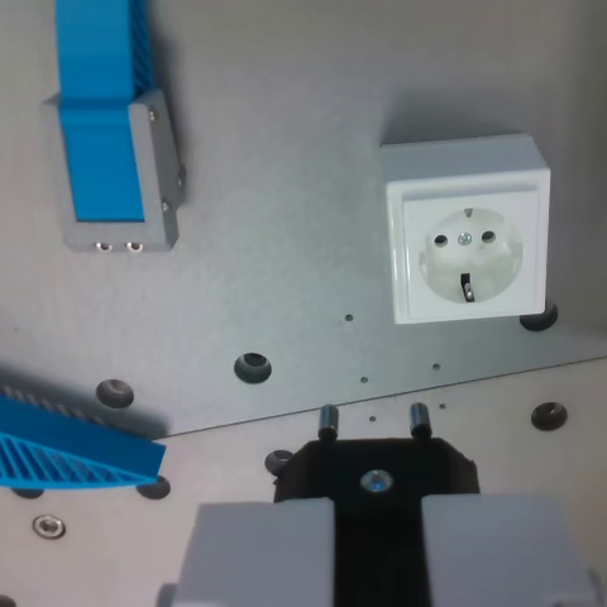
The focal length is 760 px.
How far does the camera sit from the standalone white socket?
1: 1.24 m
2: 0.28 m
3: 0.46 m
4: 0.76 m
2
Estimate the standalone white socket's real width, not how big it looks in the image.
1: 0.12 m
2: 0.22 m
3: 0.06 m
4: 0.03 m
3
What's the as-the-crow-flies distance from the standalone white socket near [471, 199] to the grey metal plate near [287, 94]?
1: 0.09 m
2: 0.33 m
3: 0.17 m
1
